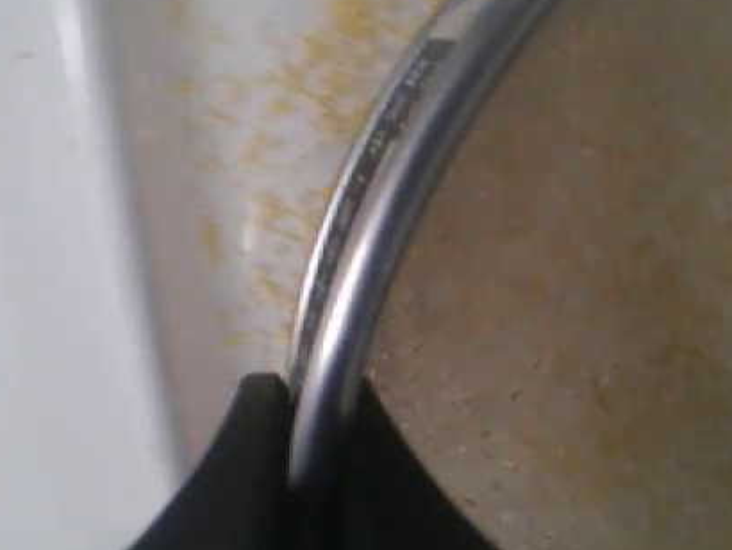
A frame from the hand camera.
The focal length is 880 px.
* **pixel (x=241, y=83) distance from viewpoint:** 7 inches
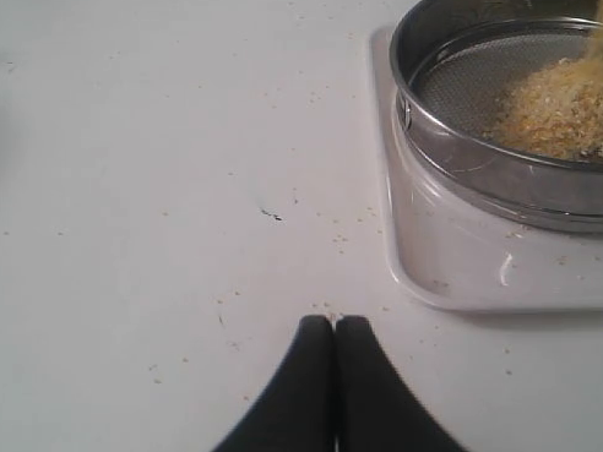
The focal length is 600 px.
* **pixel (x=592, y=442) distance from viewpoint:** 9 inches
